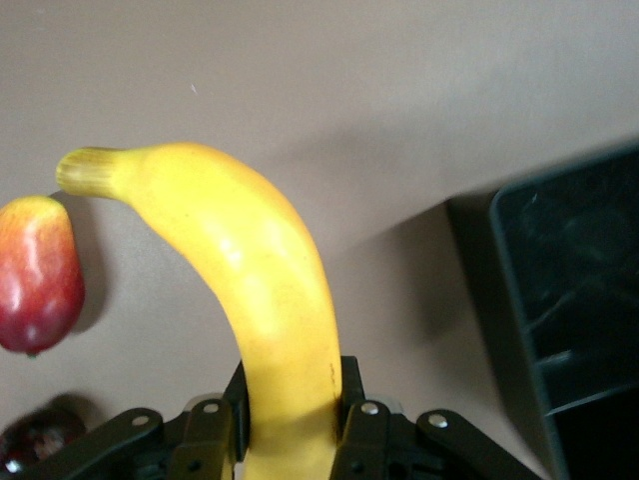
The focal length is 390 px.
**Question:** Could you check if the spot at [592, 353] is closer to the camera than 20 cm?
**Answer:** no

**Question:** Verify: the spot at [153, 438] has smaller depth from the camera than the spot at [374, 390].
**Answer:** yes

**Question:** Checking: how far is the spot at [563, 323] from my camera right now? A rough figure will do.
**Answer:** ~35 cm

**Question:** The spot at [202, 463] — depth? A rough figure will do.
**Answer:** ~9 cm

**Question:** What's the depth to the spot at [357, 46]? A rough figure will do.
**Answer:** ~31 cm

**Question:** i need the depth for the spot at [42, 97]
A rough figure will do.
**Answer:** ~30 cm

**Question:** How far from the spot at [42, 97] is the spot at [153, 438]? A rough figure will do.
**Answer:** ~32 cm

